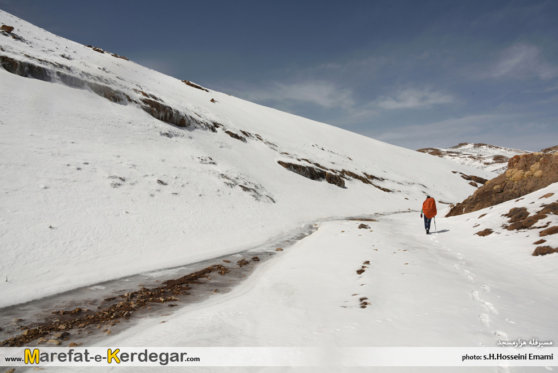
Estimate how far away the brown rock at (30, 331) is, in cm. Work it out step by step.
Edges: (22, 333), (38, 331)
Real span ≈ 27.3 cm
Span in the image = √((38 - 22)² + (333 - 331)²) = 16 px
Focal length ≈ 260 px
Distance from the camera = focal length × real span / span in the image = 260 × 27.3 / 16 = 443.6 cm
